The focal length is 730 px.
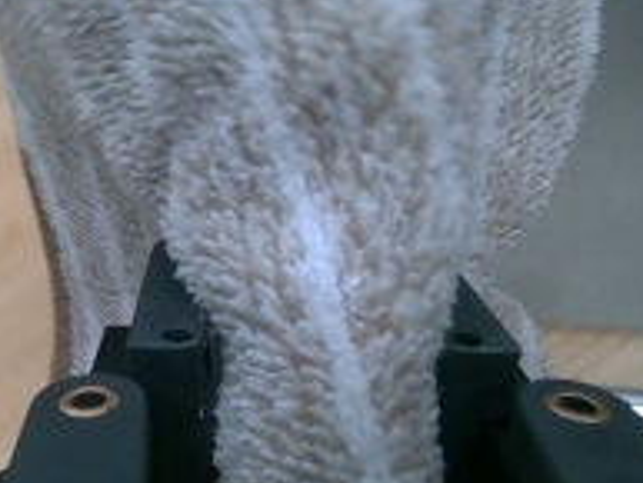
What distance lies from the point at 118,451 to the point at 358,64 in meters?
0.046

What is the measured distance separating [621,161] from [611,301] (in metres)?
0.057

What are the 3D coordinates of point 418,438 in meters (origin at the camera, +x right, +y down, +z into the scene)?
(0.010, 0.020, 0.076)

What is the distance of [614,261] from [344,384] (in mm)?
145

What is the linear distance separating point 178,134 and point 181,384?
2.8cm

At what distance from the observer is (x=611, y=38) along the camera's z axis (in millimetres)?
282

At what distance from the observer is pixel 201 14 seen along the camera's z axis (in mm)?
76

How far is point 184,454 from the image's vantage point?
7.5 centimetres

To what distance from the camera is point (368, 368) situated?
75mm

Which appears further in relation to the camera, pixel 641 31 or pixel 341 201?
pixel 641 31

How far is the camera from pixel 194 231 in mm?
81

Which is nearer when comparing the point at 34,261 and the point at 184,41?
the point at 184,41

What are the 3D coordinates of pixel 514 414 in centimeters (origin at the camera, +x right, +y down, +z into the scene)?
(1.9, 1.7, 7.4)

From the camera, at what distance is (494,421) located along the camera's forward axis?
3.08 inches

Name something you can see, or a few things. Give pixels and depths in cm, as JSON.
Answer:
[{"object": "towel", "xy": [314, 151], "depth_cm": 7.8}]

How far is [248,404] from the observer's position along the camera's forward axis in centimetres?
7.6

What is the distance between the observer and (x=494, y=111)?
0.326 ft

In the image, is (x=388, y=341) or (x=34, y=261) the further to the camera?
(x=34, y=261)
